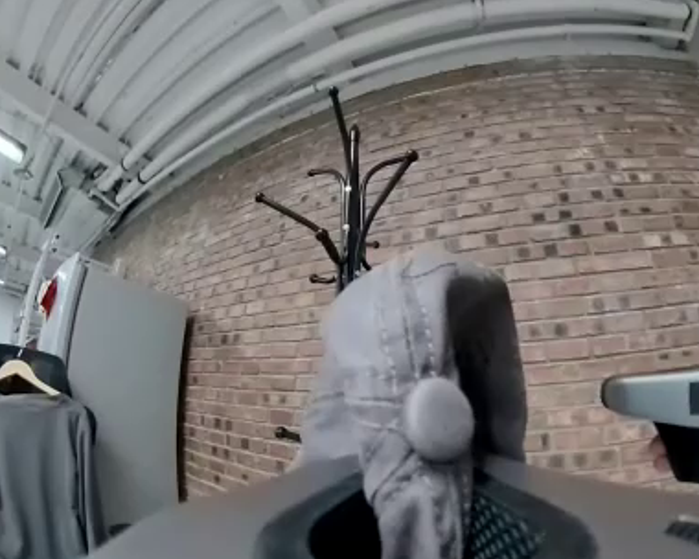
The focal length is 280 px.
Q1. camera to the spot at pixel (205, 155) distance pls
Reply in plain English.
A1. 1911 mm, roughly.

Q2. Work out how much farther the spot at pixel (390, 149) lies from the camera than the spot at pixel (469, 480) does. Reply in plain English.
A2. My estimate is 1074 mm.

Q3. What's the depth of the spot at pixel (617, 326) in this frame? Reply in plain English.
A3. About 520 mm.

